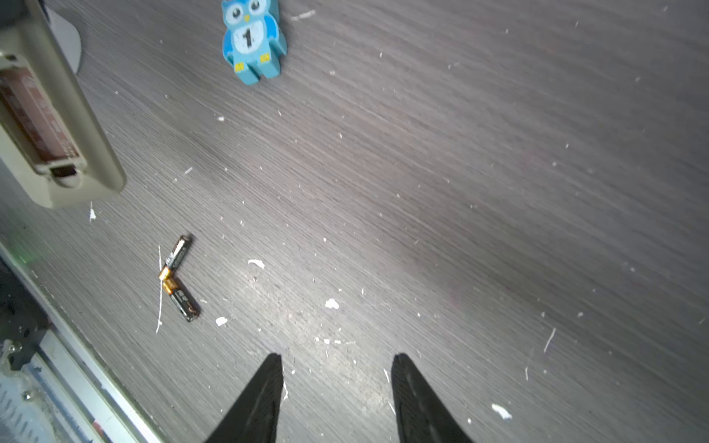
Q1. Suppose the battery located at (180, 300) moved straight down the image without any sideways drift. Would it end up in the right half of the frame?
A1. No.

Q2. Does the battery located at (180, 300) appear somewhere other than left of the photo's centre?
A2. No.

